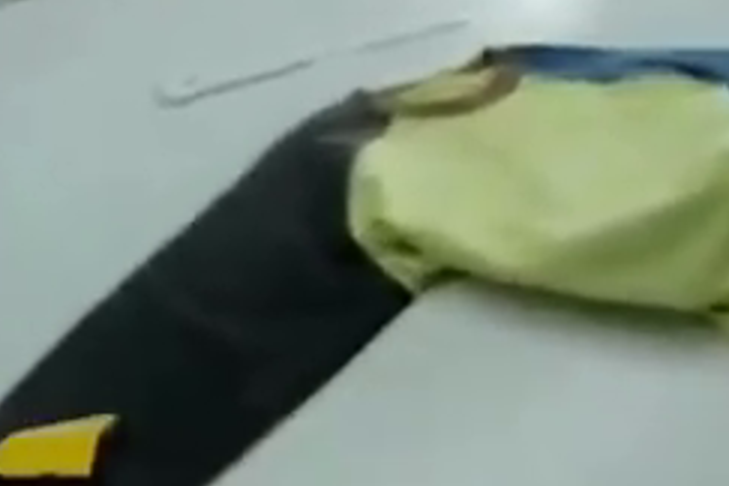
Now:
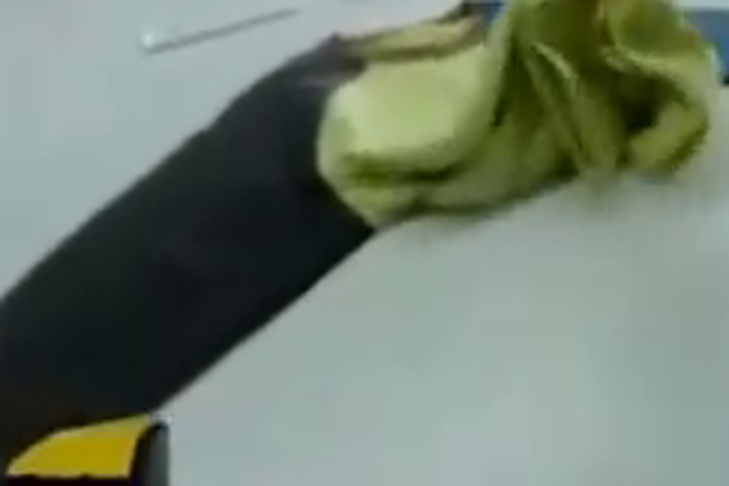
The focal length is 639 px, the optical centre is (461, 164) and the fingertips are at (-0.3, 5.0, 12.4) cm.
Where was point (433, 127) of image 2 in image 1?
[465, 186]
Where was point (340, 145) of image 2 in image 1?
[371, 206]
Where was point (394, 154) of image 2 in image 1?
[426, 215]
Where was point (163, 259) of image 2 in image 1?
[198, 325]
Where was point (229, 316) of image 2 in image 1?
[270, 388]
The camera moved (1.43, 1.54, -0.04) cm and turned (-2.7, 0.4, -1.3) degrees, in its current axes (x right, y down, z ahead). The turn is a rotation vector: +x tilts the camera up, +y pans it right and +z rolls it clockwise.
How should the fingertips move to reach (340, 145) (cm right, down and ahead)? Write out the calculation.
Match in image 1: (371, 206)
Lens distortion: small
Corrected for the turn = (371, 206) rotated by (2.7, -0.4, 1.3) degrees = (366, 174)
Shift in y = 174 - 145 = 29 px
Pixels from centre = 174 - 164 = 10 px
Depth = (focal length * move down - pixels from centre * move ahead) / shift = (639 * 1.54 - 10 * (-0.04)) / 29 = (984.06 - (-0.4)) / 29 = 984.46 / 29 = 33.9 cm
Right of the camera = (x - centre x) * depth / focal length = (340 - 461) * 33.9 / 639 = -6.4 cm
Down from the camera = (y - centre y) * depth / focal length = (145 - 164) * 33.9 / 639 = -1.0 cm
Offset = (right, down, depth) - fingertips = (-6.4, -1.0, 33.9) - (-0.3, 5.0, 12.4) = (-6.1, -6.0, 21.5) cm
Would closing now pinch that exact spot? no
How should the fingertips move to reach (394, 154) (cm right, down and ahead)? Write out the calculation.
Match in image 1: (426, 215)
Lens distortion: small
Corrected for the turn = (426, 215) rotated by (2.7, -0.4, 1.3) degrees = (421, 184)
Shift in y = 184 - 154 = 30 px
Pixels from centre = 184 - 164 = 20 px
Depth = (focal length * move down - pixels from centre * move ahead) / shift = (639 * 1.54 - 20 * (-0.04)) / 30 = (984.06 - (-0.8)) / 30 = 984.86 / 30 = 32.8 cm
Right of the camera = (x - centre x) * depth / focal length = (394 - 461) * 32.8 / 639 = -3.4 cm
Down from the camera = (y - centre y) * depth / focal length = (154 - 164) * 32.8 / 639 = -0.5 cm
Offset = (right, down, depth) - fingertips = (-3.4, -0.5, 32.8) - (-0.3, 5.0, 12.4) = (-3.1, -5.5, 20.4) cm
Would closing now pinch that exact spot? no
